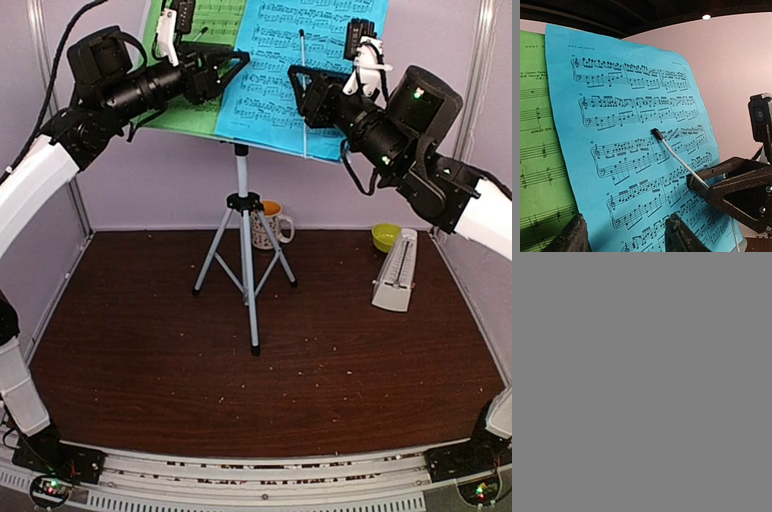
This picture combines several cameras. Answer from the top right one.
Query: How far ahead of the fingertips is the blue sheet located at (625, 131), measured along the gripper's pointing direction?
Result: Approx. 7.4 cm.
